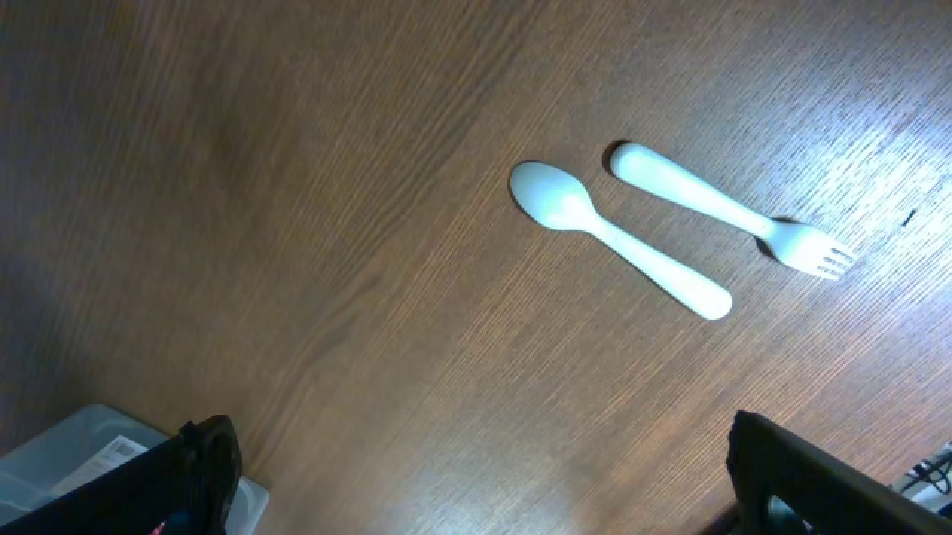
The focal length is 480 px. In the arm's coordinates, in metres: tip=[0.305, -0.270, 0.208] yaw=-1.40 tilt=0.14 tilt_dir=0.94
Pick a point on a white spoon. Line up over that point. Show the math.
White spoon: pixel (551, 193)
Spot straight below the gripper: (508, 210)
Gap right in the picture ≈ 0.025 m
Gap up in the picture ≈ 0.013 m
Picture right, in the arm's axes = (cos(yaw), sin(yaw)) = (cos(-1.40), sin(-1.40)) = (0.170, -0.985)
Picture up, in the arm's axes = (-sin(yaw), cos(yaw)) = (0.985, 0.170)
Move = gap right × picture right + gap up × picture up = 0.025 × (0.170, -0.985) + 0.013 × (0.985, 0.170) = (0.017, -0.022) m
New position = tip + move = (0.305, -0.270) + (0.017, -0.022) = (0.322, -0.292) m
Length of the move = √(0.017² + (-0.022)²) = 0.028 m
Already lined up (within 0.02 m)? 0.028 ≥ 0.02, so no
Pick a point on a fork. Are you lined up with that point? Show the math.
Fork: pixel (801, 245)
Spot straight below the gripper: (508, 210)
Gap right in the picture ≈ 0.170 m
Gap up in the picture ≈ -0.013 m
Picture right, in the arm's axes = (cos(yaw), sin(yaw)) = (cos(-1.40), sin(-1.40)) = (0.170, -0.985)
Picture up, in the arm's axes = (-sin(yaw), cos(yaw)) = (0.985, 0.170)
Move = gap right × picture right + gap up × picture up = 0.170 × (0.170, -0.985) + (-0.013) × (0.985, 0.170) = (0.016, -0.170) m
New position = tip + move = (0.305, -0.270) + (0.016, -0.170) = (0.321, -0.440) m
Length of the move = √(0.016² + (-0.170)²) = 0.171 m
Lined up (within 0.02 m)? 0.171 ≥ 0.02, so no
